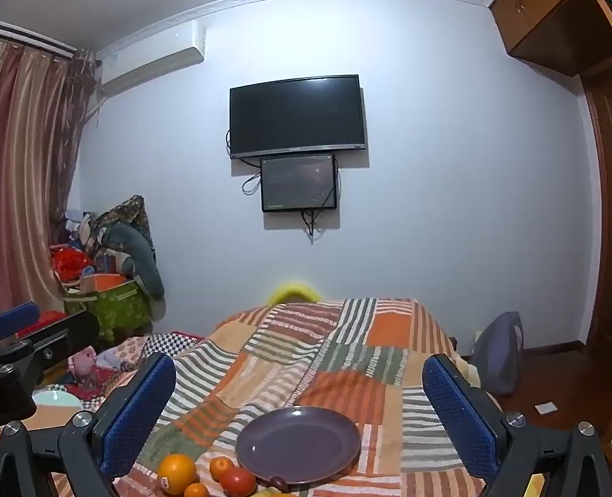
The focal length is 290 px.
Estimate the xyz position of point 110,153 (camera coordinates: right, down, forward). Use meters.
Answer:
(-1.396, -0.723, 1.702)

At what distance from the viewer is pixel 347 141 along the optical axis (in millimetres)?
1436

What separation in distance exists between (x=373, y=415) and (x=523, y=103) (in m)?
1.95

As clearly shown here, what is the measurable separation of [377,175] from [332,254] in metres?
0.49

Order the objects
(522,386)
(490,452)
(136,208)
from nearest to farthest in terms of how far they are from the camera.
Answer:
(490,452) < (522,386) < (136,208)

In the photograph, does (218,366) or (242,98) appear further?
(242,98)

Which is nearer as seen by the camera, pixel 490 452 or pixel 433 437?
pixel 490 452

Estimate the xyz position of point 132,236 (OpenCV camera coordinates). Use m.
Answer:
(-1.060, -0.093, 1.582)

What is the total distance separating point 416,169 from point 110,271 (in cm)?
182.9

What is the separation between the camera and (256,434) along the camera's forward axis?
406 mm

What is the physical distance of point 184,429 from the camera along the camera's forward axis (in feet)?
1.32

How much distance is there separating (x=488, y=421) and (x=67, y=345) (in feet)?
0.55

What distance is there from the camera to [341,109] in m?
1.42

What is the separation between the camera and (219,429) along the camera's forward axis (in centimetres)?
42.2

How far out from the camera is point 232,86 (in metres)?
1.55

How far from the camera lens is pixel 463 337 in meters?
1.53

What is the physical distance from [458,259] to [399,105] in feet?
2.99

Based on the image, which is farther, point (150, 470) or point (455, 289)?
point (455, 289)

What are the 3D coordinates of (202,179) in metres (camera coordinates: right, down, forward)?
(-0.604, -0.419, 1.636)

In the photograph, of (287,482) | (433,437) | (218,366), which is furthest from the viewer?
(218,366)

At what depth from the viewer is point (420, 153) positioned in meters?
1.46

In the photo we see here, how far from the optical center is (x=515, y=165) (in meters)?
1.37

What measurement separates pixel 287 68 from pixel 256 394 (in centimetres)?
165.9
